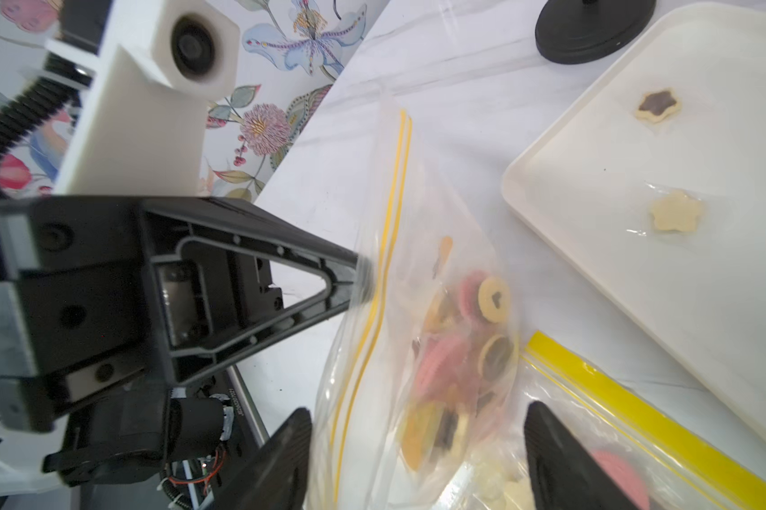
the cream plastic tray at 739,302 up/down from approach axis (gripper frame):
2.2 cm down
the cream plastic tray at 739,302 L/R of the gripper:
right
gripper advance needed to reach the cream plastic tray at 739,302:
10.0 cm
